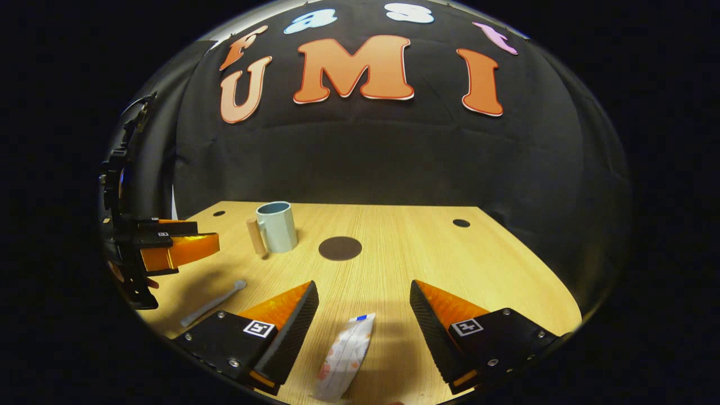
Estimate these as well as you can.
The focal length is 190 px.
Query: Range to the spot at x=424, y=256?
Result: Roughly 32.0 centimetres
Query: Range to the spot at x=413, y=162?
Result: Roughly 50.0 centimetres
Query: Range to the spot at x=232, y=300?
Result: Roughly 19.3 centimetres
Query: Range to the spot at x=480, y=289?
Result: Roughly 21.5 centimetres
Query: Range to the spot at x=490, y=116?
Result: Roughly 36.9 centimetres
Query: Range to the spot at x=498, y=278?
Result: Roughly 23.0 centimetres
